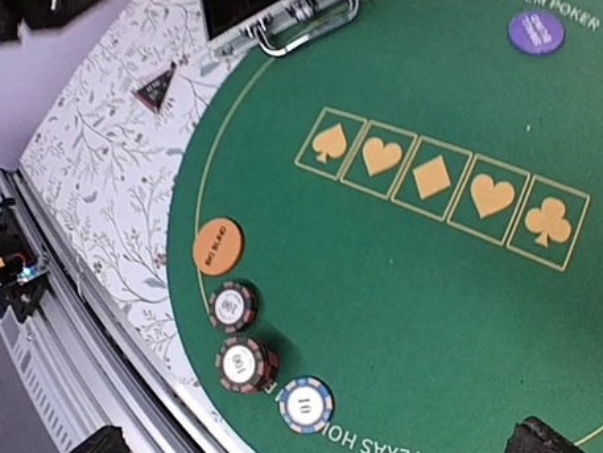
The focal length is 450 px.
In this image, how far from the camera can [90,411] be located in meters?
0.389

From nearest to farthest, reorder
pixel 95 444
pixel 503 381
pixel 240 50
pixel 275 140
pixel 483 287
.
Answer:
pixel 95 444 < pixel 503 381 < pixel 483 287 < pixel 275 140 < pixel 240 50

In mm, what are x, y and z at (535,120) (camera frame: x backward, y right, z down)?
(-292, 170, -77)

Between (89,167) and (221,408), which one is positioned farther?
(89,167)

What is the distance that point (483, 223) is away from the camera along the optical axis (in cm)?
28.8

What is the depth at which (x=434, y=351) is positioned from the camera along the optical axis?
0.907ft

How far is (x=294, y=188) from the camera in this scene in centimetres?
36.1

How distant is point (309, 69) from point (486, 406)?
315 millimetres

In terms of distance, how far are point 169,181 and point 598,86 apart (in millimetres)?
390

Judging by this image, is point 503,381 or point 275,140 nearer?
point 503,381

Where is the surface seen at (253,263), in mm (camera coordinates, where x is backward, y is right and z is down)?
(-356, -38, 29)

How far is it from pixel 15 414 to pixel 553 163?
0.610 meters

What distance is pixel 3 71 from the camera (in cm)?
55.4

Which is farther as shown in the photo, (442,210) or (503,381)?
(442,210)

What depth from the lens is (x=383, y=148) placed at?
33.9 centimetres

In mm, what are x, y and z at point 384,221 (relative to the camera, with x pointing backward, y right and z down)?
(-320, 60, -4)

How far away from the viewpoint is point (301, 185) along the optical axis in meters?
0.360

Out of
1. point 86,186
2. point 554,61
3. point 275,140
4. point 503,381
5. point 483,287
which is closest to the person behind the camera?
point 503,381

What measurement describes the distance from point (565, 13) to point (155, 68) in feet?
1.480

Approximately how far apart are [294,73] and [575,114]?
0.813 feet

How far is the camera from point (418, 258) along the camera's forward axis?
0.987 feet

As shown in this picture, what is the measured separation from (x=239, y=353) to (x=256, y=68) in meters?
0.273

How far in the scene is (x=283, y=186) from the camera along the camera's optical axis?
36.8cm
